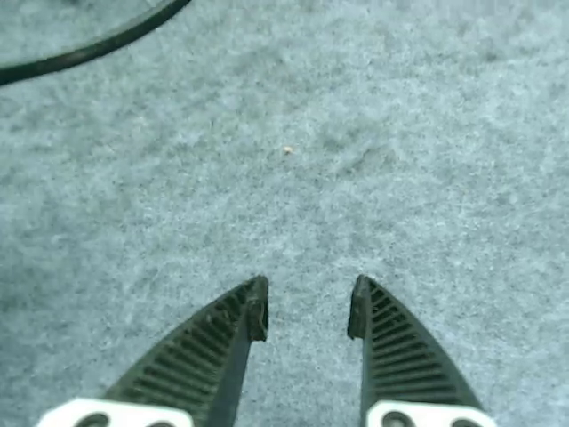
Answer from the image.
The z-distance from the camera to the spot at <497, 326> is 15.4cm.
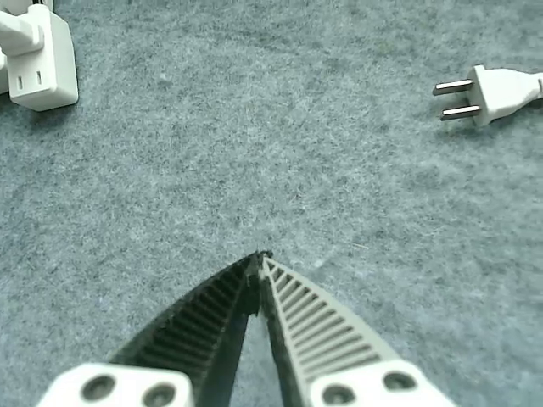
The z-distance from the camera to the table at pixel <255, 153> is 18.4cm.
